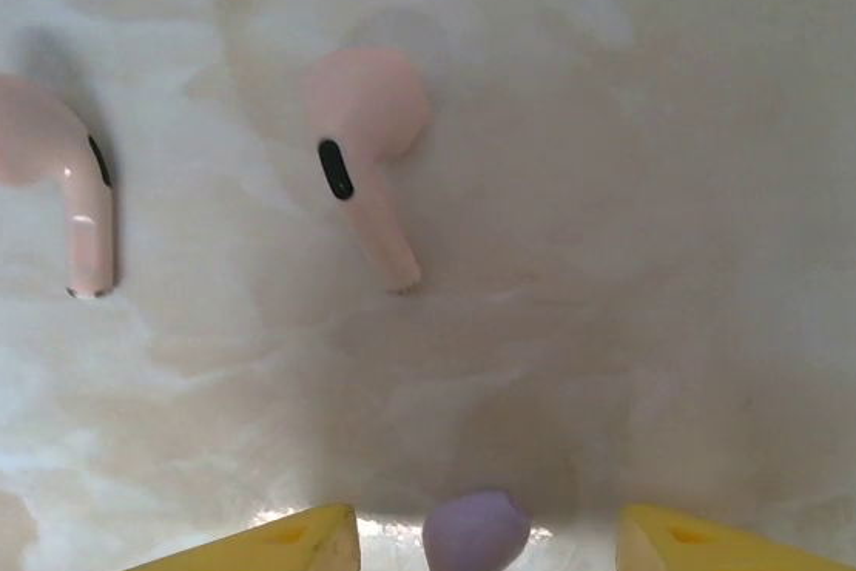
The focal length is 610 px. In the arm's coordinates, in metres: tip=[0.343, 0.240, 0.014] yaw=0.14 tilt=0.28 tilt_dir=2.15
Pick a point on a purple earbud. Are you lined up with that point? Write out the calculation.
Purple earbud: at (472, 542)
Where the gripper would land: (488, 533)
Gap right in the picture: about -0.002 m
Gap up in the picture: about 0.002 m
Picture right, in the arm's axes = (cos(yaw), sin(yaw)) = (cos(0.14), sin(0.14)) = (0.990, 0.140)
Picture up, in the arm's axes = (-sin(yaw), cos(yaw)) = (-0.140, 0.990)
Move = gap right * picture right + gap up * picture up = -0.002 * (0.990, 0.140) + 0.002 * (-0.140, 0.990) = (-0.002, 0.002) m
Goal = tip + move = (0.343, 0.240) + (-0.002, 0.002) = (0.341, 0.242) m
Distance to move = sqrt((-0.002)^2 + 0.002^2) = 0.003 m
Lined up (within 0.02 m)? 0.003 < 0.02, so yes
